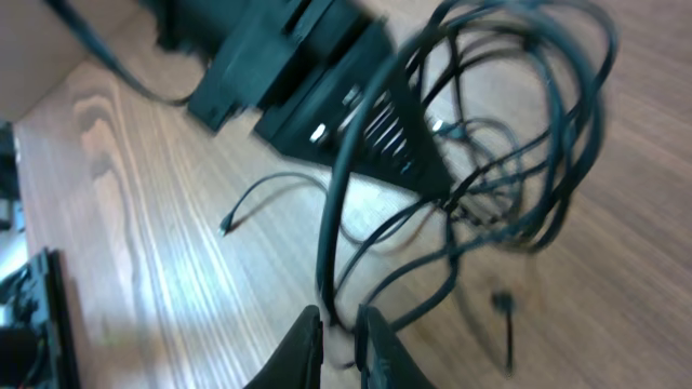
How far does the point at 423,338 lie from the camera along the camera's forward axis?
27.4 cm

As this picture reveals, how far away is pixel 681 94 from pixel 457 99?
16.7 cm

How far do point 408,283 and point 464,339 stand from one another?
0.060 meters

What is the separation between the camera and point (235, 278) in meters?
0.361

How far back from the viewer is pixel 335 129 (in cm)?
13.8

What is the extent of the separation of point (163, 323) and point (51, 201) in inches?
13.48

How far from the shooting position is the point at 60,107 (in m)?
0.658

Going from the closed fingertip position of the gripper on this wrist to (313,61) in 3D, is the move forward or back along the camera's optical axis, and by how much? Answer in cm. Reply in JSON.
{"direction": "forward", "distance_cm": 2.3}

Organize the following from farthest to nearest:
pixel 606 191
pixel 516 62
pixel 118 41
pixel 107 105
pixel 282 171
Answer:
pixel 118 41 > pixel 107 105 > pixel 282 171 > pixel 516 62 > pixel 606 191

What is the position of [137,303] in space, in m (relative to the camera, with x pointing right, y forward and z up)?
(-0.234, 0.398, -0.125)

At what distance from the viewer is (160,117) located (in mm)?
521

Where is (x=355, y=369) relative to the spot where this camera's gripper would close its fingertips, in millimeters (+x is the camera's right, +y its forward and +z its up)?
(10, 189, -108)

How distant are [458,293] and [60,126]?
2.384 ft

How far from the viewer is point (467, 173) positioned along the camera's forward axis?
31.3 centimetres

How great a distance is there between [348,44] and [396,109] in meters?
0.032

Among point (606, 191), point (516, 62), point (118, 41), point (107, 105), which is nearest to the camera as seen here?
point (606, 191)

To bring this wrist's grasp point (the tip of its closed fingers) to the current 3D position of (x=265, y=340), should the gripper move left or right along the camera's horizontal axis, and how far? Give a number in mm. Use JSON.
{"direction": "left", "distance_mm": 71}

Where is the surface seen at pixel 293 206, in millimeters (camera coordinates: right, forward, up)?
(-51, 368, -14)

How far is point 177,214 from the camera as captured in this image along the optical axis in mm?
428

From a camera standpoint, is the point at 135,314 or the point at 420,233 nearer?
the point at 420,233

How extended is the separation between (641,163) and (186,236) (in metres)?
0.441

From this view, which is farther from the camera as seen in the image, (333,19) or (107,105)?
(107,105)

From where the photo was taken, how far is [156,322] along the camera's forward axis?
378 millimetres

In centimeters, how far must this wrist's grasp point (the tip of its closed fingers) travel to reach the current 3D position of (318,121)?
7.5

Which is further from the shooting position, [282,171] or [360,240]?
[282,171]

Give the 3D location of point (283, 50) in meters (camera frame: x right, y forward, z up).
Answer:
(-0.018, 0.109, 0.045)

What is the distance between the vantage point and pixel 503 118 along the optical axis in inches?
12.57
